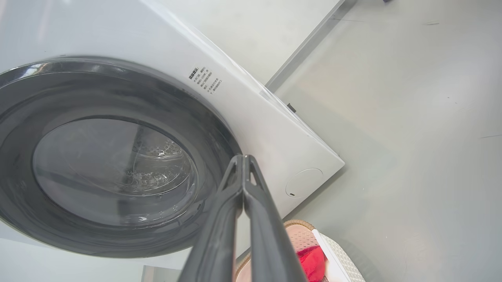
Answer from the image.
Would rotating the camera to the right push the white washing machine @ 133,109 further from the centre of view? yes
If one arm comes in from the left edge of the photo and another from the right, which arm is nearer to the white washing machine @ 133,109, right or left? left
